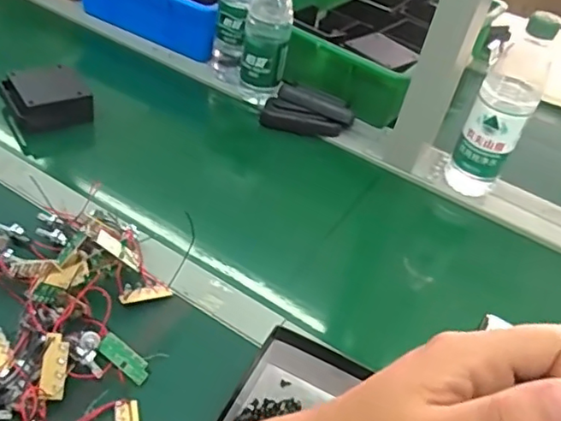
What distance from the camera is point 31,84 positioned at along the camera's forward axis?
71.4cm

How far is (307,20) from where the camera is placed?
0.93 metres

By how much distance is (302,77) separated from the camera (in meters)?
0.85

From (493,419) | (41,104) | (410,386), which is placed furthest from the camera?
(41,104)

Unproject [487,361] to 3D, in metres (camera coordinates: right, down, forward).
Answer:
(0.075, 0.055, 0.215)

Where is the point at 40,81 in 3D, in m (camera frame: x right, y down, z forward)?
(-0.302, -0.162, 0.719)

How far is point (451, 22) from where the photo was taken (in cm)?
63.5

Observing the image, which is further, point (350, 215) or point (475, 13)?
point (350, 215)

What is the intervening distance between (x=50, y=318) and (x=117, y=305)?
0.188 feet

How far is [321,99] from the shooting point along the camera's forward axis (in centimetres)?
79.5

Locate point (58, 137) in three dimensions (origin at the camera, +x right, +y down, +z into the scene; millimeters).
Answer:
(-286, -94, 738)

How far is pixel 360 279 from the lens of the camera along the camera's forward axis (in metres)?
0.88

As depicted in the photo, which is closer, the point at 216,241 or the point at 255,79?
the point at 255,79

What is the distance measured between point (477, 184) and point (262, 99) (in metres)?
0.32

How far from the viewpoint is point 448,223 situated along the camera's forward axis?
786 millimetres

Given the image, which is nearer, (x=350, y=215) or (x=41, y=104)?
(x=41, y=104)

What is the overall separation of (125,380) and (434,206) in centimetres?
47.8

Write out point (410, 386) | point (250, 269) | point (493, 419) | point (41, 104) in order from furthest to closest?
point (250, 269) → point (41, 104) → point (410, 386) → point (493, 419)

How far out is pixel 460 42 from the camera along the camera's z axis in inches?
25.37

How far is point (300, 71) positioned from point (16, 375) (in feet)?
1.90

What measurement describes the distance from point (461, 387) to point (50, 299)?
0.39 metres

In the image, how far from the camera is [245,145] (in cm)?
89.7

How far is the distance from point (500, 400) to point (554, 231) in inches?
23.99
